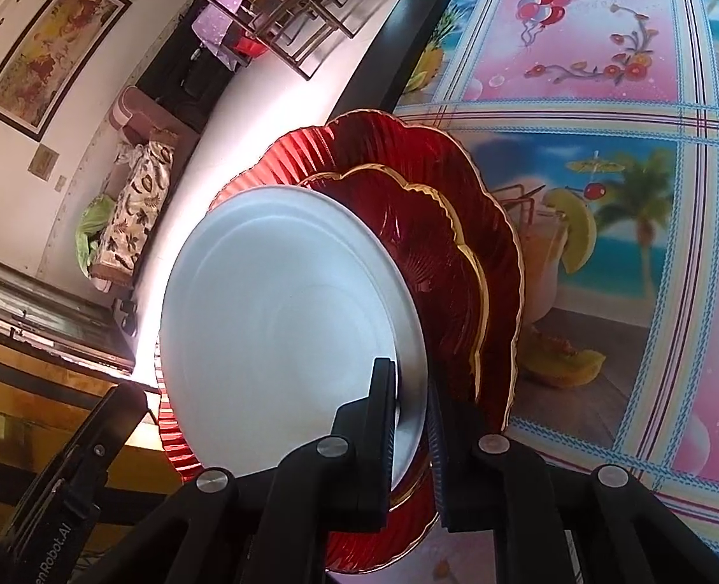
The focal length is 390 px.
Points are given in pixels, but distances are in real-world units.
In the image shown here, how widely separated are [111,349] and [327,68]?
2650 mm

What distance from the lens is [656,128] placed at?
12.2 centimetres

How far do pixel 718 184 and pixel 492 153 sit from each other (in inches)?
4.32

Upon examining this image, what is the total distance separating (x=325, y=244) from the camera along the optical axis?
0.479 feet

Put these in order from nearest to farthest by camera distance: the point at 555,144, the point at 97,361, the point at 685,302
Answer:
the point at 685,302 → the point at 555,144 → the point at 97,361

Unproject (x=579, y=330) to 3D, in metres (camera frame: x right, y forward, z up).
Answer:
(0.079, 0.126, -0.015)

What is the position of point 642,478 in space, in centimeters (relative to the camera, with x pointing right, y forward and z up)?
(9.0, 9.3, -6.4)

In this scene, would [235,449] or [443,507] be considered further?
[235,449]

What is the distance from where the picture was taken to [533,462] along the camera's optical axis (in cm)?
6.9

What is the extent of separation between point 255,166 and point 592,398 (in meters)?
0.197

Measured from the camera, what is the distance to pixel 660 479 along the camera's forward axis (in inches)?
3.49

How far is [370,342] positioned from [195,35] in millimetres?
4507

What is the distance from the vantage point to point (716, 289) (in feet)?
0.308

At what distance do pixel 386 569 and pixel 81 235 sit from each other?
4.184 metres

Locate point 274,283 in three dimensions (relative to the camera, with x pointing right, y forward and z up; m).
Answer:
(-0.037, 0.169, 0.003)

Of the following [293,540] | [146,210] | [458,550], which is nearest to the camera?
[293,540]

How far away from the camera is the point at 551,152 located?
0.155 metres

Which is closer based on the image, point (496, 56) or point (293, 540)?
point (293, 540)

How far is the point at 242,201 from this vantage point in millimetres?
148

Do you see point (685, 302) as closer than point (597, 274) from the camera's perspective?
Yes

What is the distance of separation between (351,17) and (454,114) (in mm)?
2666

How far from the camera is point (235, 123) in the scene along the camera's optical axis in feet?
8.990

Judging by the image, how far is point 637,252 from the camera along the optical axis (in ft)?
0.389
